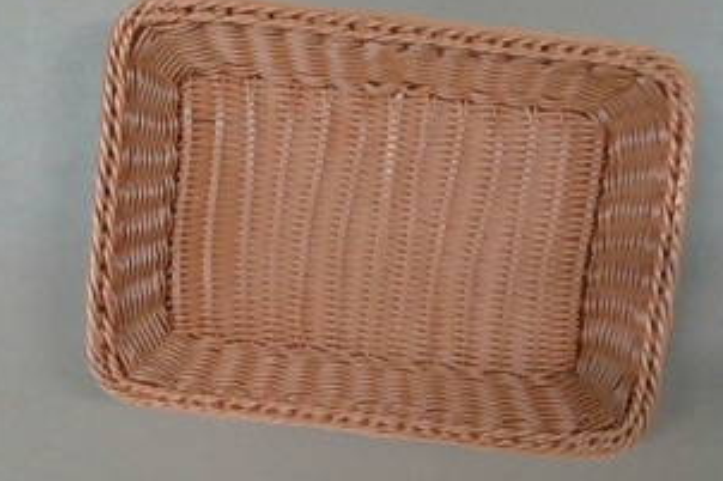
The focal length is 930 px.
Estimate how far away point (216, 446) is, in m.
0.620
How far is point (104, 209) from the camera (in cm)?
54.8
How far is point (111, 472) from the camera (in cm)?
62.4
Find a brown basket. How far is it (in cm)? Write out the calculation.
Location: (391, 226)
Endpoints: (99, 190), (675, 259)
Apparent size = √((675 − 99)² + (259 − 190)²) = 580 px
True size ≈ 33.9 cm
Distance from the camera = focal length × true size ÷ apparent size = 930 × 33.9 ÷ 580 = 54.4 cm
